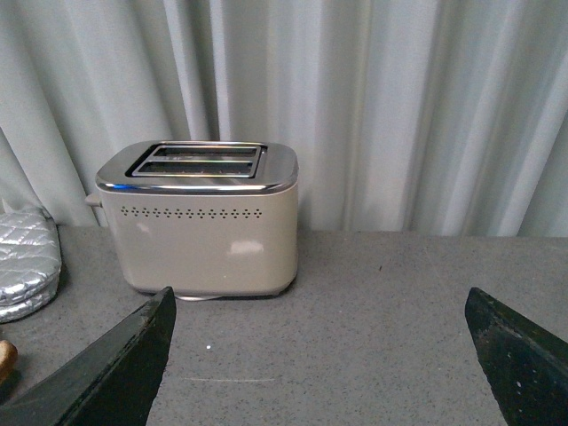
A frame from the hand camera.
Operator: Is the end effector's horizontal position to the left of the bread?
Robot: No
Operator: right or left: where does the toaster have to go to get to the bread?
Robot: Left
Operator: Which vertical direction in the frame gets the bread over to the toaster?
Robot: Up
